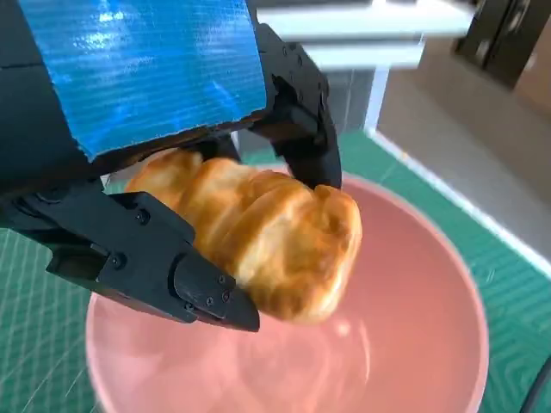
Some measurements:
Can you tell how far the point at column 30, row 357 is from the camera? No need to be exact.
About 236 mm

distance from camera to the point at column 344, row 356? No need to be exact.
About 227 mm

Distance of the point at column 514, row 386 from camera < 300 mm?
Yes

